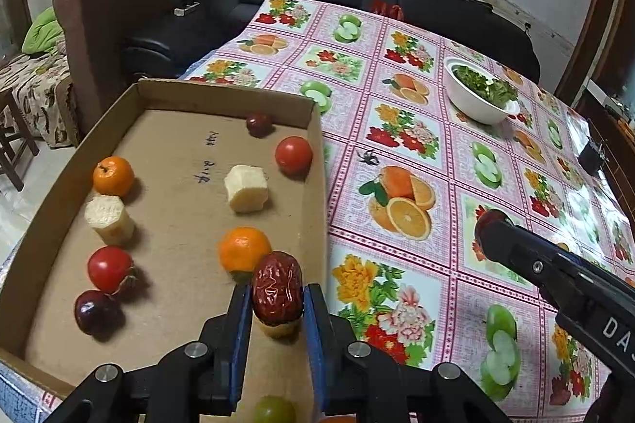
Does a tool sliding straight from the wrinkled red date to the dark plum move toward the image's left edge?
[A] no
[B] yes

[B] yes

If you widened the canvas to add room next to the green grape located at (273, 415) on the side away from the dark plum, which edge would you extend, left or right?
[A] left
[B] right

[B] right

